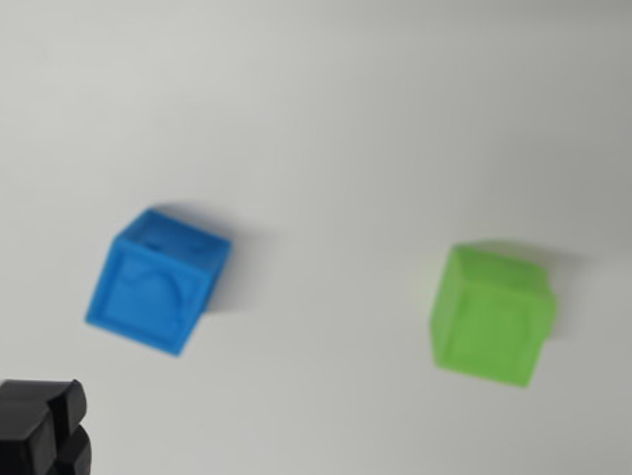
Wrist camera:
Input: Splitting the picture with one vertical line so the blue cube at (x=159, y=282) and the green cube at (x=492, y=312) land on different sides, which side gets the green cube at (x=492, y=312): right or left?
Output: right
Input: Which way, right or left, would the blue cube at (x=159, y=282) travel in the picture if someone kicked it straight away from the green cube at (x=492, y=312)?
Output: left
